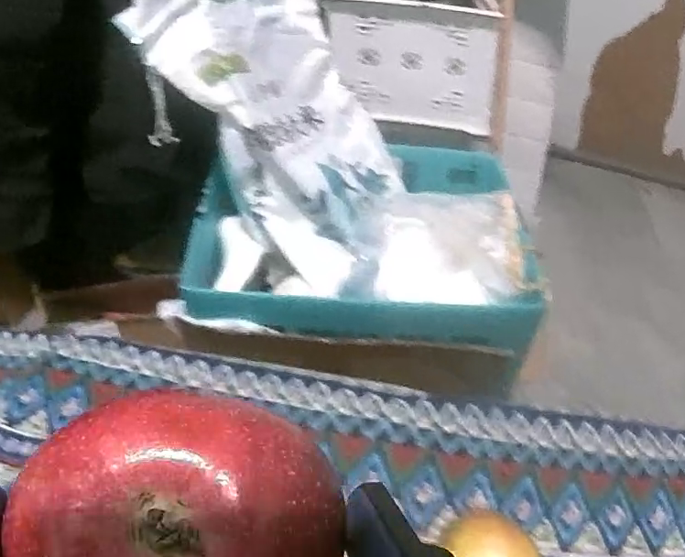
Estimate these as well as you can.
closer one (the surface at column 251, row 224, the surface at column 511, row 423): the surface at column 511, row 423
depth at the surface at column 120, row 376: 37.7 cm
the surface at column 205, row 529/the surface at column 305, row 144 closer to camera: the surface at column 205, row 529
